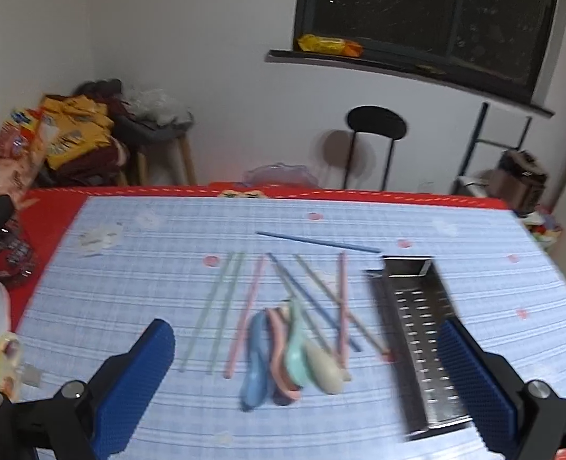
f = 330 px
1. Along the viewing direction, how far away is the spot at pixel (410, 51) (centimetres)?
126.4 cm, roughly.
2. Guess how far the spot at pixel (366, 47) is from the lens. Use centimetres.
Roughly 125.7 cm from the viewpoint.
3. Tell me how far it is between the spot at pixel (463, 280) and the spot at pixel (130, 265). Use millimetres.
Roughly 589 mm in a straight line.
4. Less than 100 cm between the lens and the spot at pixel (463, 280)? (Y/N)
Y.
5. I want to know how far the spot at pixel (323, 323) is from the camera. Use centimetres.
It's roughly 44.6 cm from the lens.
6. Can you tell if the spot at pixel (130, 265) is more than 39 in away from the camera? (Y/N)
N.
